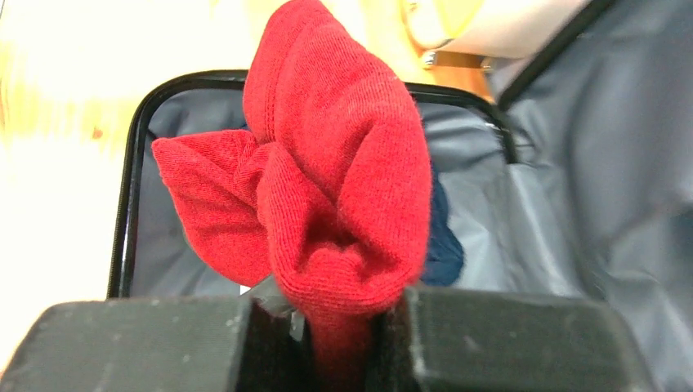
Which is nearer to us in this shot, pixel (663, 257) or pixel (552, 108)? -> pixel (663, 257)
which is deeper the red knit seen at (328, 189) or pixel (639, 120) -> pixel (639, 120)
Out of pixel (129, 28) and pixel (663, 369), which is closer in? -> pixel (663, 369)
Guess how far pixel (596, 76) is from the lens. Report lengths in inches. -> 15.0
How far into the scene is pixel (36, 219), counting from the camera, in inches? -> 14.4
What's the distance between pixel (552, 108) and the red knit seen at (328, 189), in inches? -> 17.5
